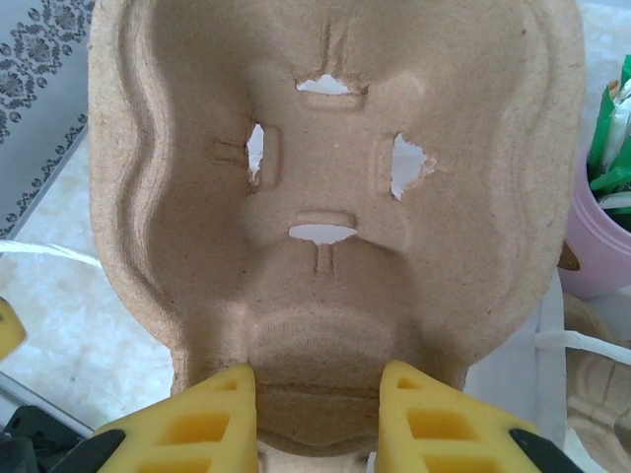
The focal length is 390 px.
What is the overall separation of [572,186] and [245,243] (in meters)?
0.081

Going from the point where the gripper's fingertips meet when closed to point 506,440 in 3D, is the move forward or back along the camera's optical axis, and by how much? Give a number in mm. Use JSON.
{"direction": "back", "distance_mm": 34}

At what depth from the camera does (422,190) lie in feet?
0.350

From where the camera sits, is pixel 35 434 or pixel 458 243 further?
pixel 35 434

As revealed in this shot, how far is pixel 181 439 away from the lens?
6.9 centimetres

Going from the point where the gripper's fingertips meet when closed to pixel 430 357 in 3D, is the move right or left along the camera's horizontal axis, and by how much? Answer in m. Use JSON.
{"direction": "right", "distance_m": 0.027}

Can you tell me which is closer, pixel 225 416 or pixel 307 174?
pixel 225 416

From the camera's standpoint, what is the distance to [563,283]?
1.101ft

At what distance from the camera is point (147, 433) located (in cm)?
6.3

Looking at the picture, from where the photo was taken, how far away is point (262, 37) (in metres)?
0.097

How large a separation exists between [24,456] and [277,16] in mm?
364

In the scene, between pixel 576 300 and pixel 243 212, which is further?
pixel 576 300

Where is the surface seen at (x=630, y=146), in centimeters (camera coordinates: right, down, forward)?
(16.7, -5.0, 20.4)

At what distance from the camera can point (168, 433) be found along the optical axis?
0.216 ft

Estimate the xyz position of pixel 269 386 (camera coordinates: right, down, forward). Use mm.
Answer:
(-10, 33, 87)

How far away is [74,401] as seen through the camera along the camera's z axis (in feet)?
1.342

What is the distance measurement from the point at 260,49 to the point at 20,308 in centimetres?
50.8

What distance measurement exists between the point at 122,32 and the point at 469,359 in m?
0.102

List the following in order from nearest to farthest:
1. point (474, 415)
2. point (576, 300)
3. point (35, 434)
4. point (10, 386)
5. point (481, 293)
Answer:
point (474, 415), point (481, 293), point (576, 300), point (35, 434), point (10, 386)

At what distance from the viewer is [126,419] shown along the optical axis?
0.067 metres

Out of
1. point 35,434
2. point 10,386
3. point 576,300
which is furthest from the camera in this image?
point 10,386

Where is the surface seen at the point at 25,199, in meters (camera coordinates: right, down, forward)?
(-0.421, -0.060, 0.555)

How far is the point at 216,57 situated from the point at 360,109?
42 mm

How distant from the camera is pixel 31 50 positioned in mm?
497

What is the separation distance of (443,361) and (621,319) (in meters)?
0.379

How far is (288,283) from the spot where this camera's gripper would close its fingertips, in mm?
26

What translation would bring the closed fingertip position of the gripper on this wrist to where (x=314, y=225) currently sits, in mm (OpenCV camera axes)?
(-1, -40, 24)
